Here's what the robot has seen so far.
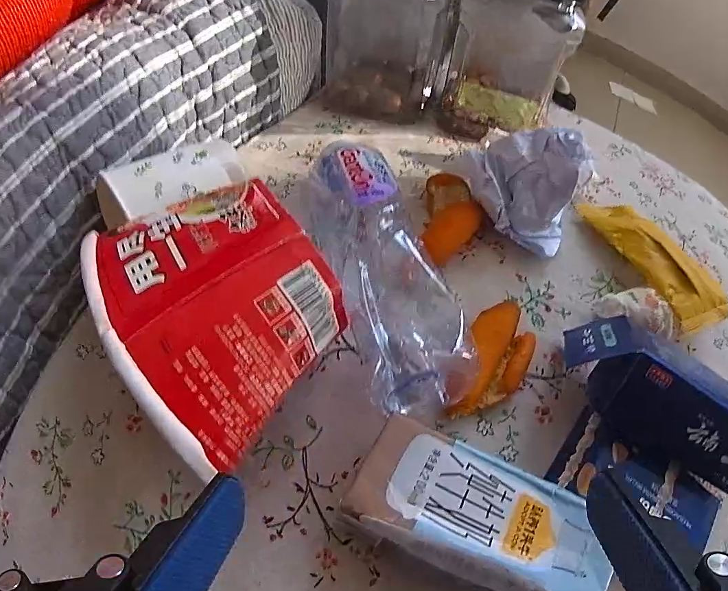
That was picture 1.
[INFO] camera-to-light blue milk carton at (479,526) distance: 13.7 centimetres
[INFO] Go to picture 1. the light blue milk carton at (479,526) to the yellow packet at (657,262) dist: 20.9 centimetres
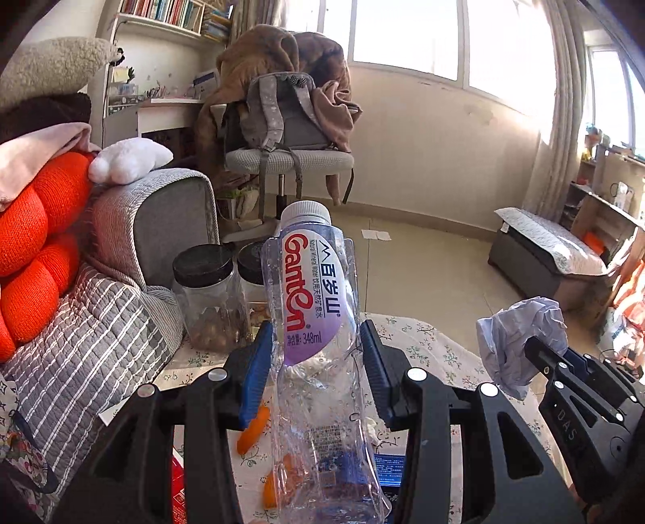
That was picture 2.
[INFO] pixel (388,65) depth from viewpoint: 115.8 centimetres
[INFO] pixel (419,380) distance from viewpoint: 7.0 centimetres
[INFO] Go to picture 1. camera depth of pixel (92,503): 16.1 centimetres
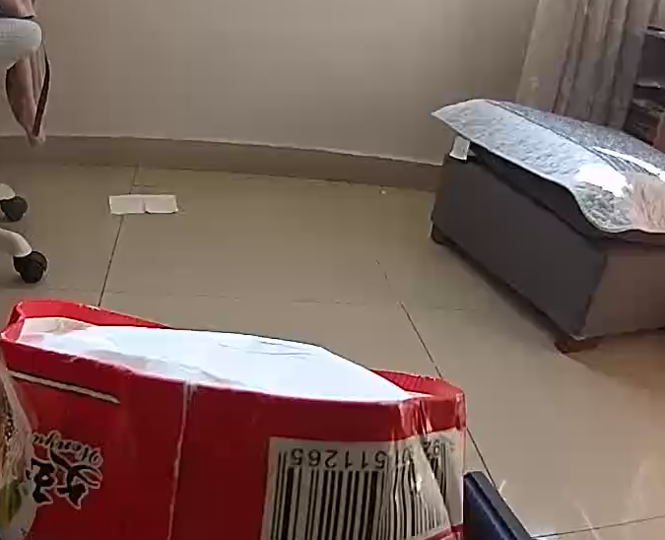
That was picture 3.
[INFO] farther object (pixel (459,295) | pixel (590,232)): Pixel (459,295)
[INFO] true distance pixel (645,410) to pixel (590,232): 34.9 centimetres
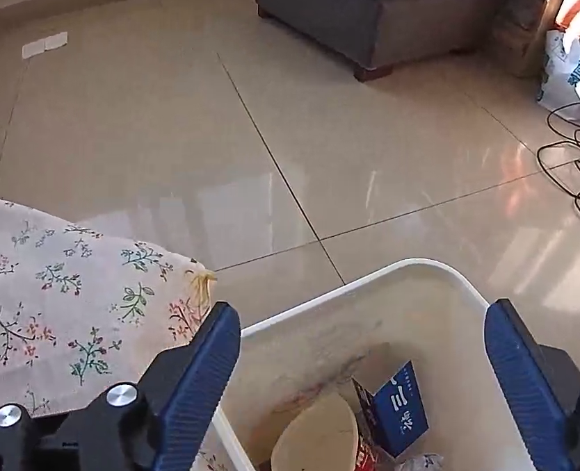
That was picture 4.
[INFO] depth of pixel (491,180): 80.2 centimetres
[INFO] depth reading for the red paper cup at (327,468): 35.3 centimetres
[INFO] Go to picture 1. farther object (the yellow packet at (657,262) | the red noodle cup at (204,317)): The yellow packet
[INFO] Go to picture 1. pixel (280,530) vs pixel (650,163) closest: Pixel (280,530)
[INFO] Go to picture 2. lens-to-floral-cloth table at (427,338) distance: 42.5 centimetres
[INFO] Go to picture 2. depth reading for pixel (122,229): 25.9 centimetres
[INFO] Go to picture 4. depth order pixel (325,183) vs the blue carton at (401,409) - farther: Pixel (325,183)
